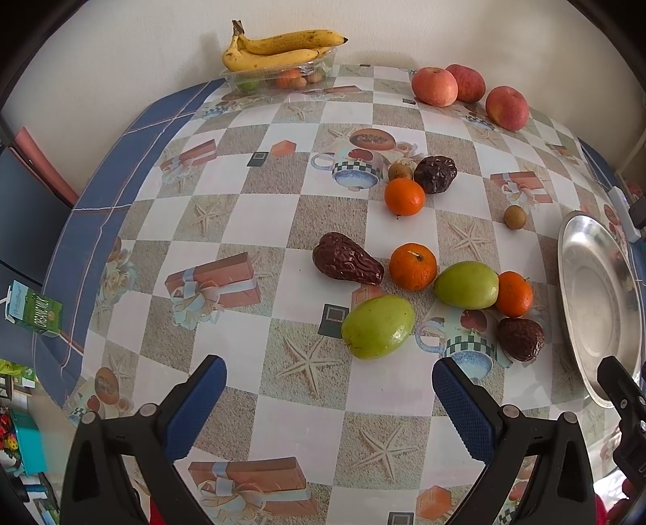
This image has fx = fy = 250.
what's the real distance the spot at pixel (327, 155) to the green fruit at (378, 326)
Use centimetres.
Close to 19.2 cm.
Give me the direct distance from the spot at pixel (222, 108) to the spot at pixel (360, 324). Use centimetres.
Close to 40.5 cm.
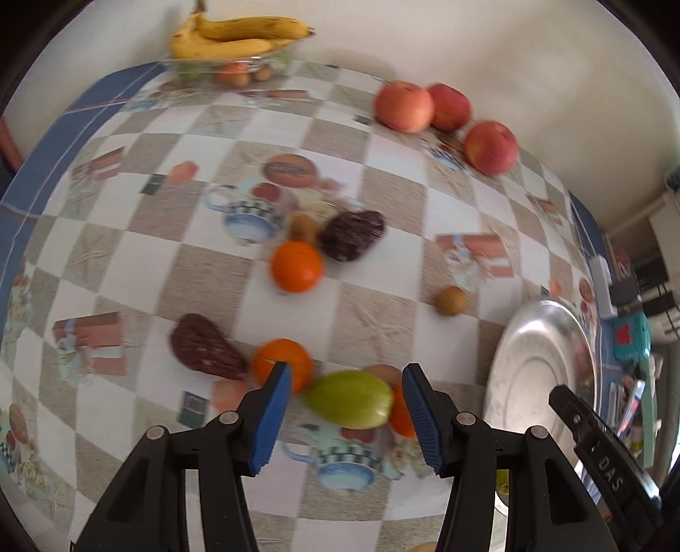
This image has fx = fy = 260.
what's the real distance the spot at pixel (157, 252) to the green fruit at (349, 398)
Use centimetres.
Close to 17.7 cm.
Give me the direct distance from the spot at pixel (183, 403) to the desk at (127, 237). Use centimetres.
Close to 14.5 cm.
